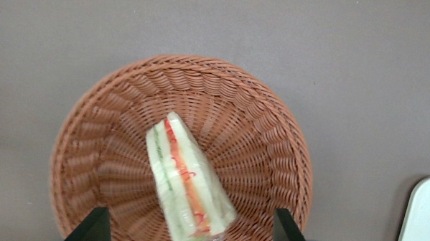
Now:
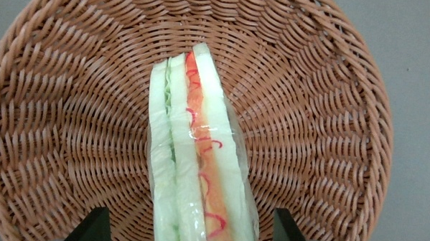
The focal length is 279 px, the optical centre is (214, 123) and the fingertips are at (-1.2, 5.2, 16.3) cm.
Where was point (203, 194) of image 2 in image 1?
[190, 205]
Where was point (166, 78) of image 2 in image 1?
[155, 140]
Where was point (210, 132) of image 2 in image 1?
[187, 168]
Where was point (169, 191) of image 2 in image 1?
[172, 207]
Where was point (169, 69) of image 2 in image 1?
[156, 133]
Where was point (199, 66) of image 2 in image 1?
[173, 127]
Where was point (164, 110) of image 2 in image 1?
[159, 161]
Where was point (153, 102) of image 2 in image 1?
[152, 157]
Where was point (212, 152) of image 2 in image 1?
[190, 179]
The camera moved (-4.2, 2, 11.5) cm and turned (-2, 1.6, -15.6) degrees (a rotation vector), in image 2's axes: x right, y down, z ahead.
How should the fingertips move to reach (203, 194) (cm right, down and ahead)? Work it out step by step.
Match in image 1: (190, 205)
Lens distortion: small
Corrected for the turn = (190, 205) rotated by (2, -1.6, 15.6) degrees = (163, 184)
Shift in x = 163 - 203 = -40 px
Pixels from centre = 163 - 214 = -51 px
Depth = (focal length · move right - pixels from centre · move ahead) / shift = (279 · (-4.2) - (-51) · 11.5) / (-40) = (-1171.8 - (-586.5)) / (-40) = -585.3 / (-40) = 14.6 cm
Right of the camera = (x - centre x) · depth / focal length = (203 - 214) · 14.6 / 279 = -0.6 cm
Down from the camera = (y - centre y) · depth / focal length = (194 - 123) · 14.6 / 279 = 3.7 cm
Offset = (right, down, depth) - fingertips = (-0.6, 3.7, 14.6) - (-1.2, 5.2, 16.3) = (0.6, -1.5, -1.7) cm
Between the fingers? maybe
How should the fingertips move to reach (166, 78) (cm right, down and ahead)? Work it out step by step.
Match in image 1: (155, 140)
Lens distortion: small
Corrected for the turn = (155, 140) rotated by (2, -1.6, 15.6) degrees = (146, 113)
Shift in y = 113 - 78 = 35 px
Pixels from centre = 113 - 123 = -10 px
Depth = (focal length · move down - pixels from centre · move ahead) / shift = (279 · 2 - (-10) · 11.5) / 35 = (558 - (-115)) / 35 = 673 / 35 = 19.2 cm
Right of the camera = (x - centre x) · depth / focal length = (166 - 214) · 19.2 / 279 = -3.3 cm
Down from the camera = (y - centre y) · depth / focal length = (78 - 123) · 19.2 / 279 = -3.1 cm
Offset = (right, down, depth) - fingertips = (-3.3, -3.1, 19.2) - (-1.2, 5.2, 16.3) = (-2.1, -8.3, 2.9) cm
Between the fingers? no
